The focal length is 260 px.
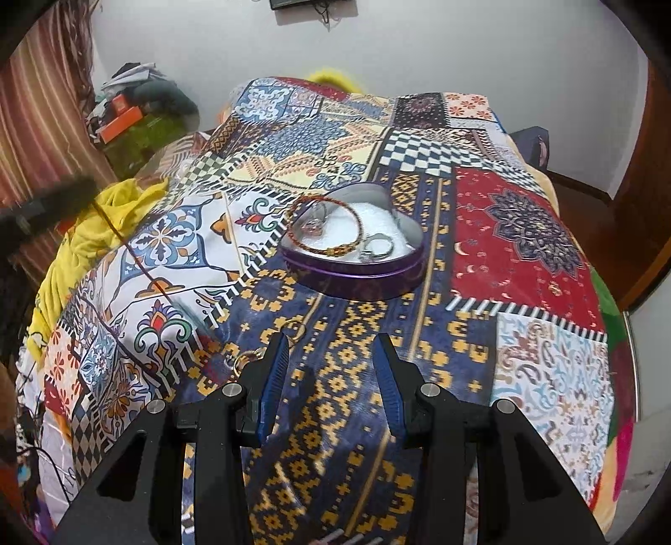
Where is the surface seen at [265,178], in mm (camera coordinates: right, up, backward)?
(-69, 111, -272)

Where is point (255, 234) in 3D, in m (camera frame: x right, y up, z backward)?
(-0.067, 0.040, -0.235)

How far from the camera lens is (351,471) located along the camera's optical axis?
10.3 centimetres

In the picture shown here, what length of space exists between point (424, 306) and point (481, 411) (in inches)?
3.85

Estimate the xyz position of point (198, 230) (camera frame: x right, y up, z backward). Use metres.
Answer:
(-0.123, 0.045, -0.225)

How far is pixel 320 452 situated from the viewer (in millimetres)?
112

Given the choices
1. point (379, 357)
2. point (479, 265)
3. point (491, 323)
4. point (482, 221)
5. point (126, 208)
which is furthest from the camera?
point (126, 208)

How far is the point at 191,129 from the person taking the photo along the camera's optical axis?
4.626 ft

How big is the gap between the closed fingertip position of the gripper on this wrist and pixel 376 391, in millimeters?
38

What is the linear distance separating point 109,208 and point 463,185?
72.3 centimetres

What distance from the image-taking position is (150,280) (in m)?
0.18

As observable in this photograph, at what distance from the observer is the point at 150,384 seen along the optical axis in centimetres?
13.1

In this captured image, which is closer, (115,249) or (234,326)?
(234,326)

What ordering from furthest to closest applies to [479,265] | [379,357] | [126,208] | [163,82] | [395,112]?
[163,82], [395,112], [126,208], [479,265], [379,357]

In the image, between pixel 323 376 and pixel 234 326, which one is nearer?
pixel 323 376

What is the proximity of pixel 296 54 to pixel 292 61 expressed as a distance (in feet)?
0.15

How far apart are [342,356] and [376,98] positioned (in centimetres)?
75.2

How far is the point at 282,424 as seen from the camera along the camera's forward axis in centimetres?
12.5

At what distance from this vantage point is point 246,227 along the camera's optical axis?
241 millimetres

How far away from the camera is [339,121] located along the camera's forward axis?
336 mm

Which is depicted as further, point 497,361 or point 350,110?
point 350,110

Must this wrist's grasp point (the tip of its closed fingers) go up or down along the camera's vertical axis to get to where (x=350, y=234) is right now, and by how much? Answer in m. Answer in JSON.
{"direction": "up", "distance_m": 0.068}

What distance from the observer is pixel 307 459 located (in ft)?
0.36

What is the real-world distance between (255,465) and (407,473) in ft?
0.26

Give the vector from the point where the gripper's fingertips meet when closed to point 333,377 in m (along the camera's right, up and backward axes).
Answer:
(0.003, -0.021, -0.012)

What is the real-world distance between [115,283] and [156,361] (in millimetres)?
98

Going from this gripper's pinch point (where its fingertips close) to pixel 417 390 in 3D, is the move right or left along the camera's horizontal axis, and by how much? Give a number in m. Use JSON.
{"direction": "right", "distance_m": 0.029}
